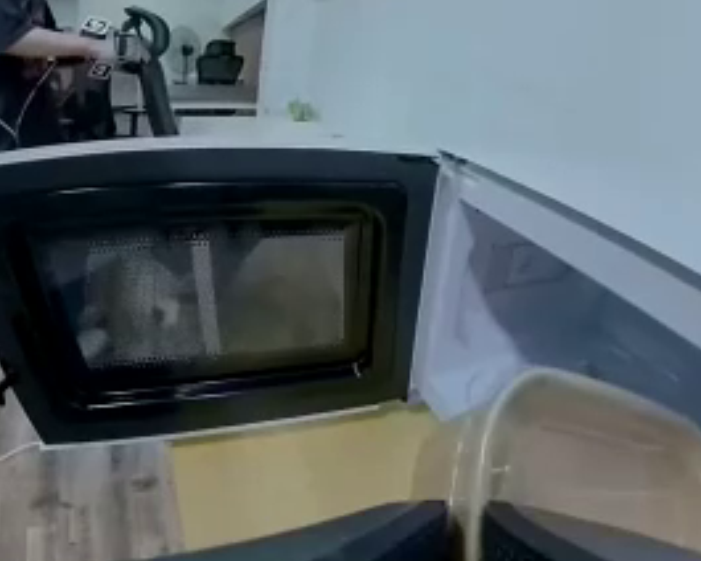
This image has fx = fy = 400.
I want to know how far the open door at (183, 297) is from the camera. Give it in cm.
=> 29.5
